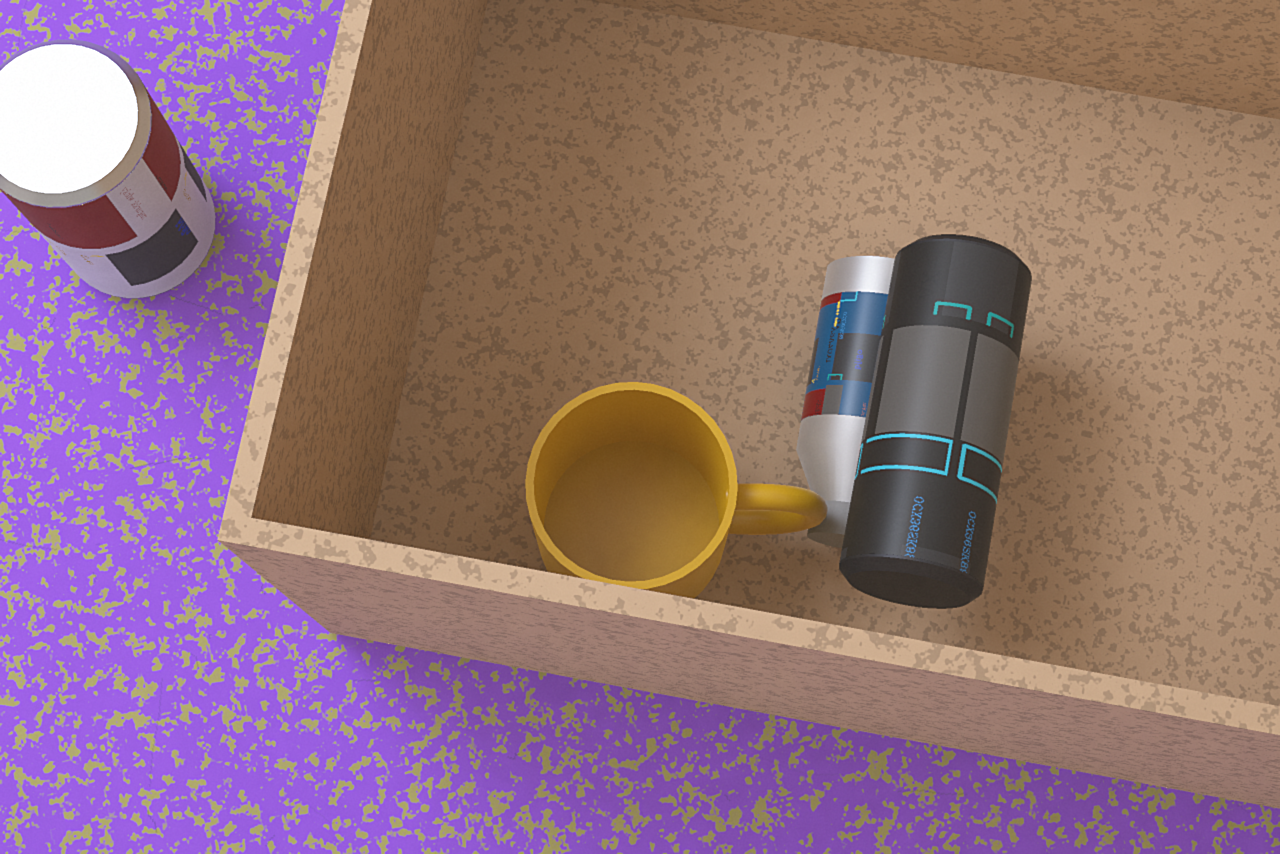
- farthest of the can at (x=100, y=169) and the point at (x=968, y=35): The point at (x=968, y=35)
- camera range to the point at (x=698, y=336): 32.2 inches
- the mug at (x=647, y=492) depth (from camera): 31.4 inches
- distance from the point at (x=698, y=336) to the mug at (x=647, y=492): 2.8 inches
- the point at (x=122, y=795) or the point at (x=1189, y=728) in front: The point at (x=1189, y=728)
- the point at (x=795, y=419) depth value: 31.9 inches
